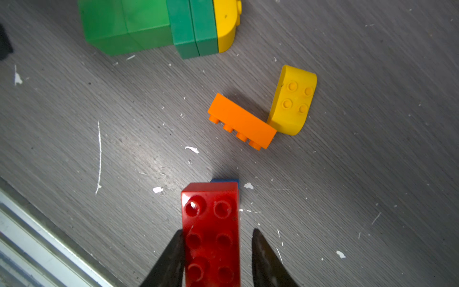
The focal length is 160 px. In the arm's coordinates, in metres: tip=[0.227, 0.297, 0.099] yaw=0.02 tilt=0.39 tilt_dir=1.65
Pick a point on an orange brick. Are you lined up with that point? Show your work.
Orange brick: pixel (225, 112)
Where the gripper would land: (222, 236)
Error right in the image ≈ 0.000 m
Error up in the image ≈ 0.074 m
Image right, in the arm's axes = (cos(yaw), sin(yaw)) = (cos(0.02), sin(0.02)) = (1.000, 0.020)
Image up, in the arm's axes = (-sin(yaw), cos(yaw)) = (-0.020, 1.000)
Move = error right × image right + error up × image up = 0.000 × (1.000, 0.020) + 0.074 × (-0.020, 1.000) = (-0.001, 0.074) m
Goal = tip + move = (0.227, 0.297) + (-0.001, 0.074) = (0.226, 0.371) m
Length of the move = √((-0.001)² + 0.074²) = 0.074 m
Lined up (within 0.02 m)? 0.074 ≥ 0.02, so no
